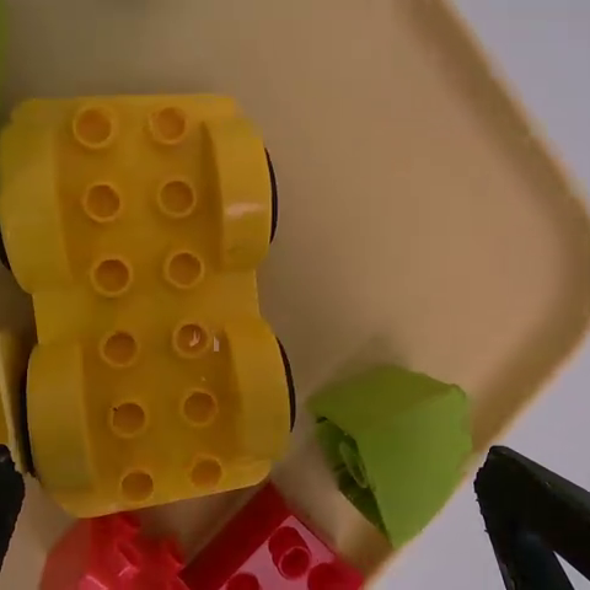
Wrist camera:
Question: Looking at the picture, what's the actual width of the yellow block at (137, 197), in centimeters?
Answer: Maybe 5.0 centimeters.

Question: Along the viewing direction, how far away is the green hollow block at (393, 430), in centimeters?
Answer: It's roughly 11.7 centimeters from the lens.

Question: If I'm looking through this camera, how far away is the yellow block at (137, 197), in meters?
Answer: Estimated at 0.109 meters.

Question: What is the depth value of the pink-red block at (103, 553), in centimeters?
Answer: Its depth is about 11.0 centimeters.

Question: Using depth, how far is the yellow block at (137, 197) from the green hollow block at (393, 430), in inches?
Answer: Looks like 3.3 inches.

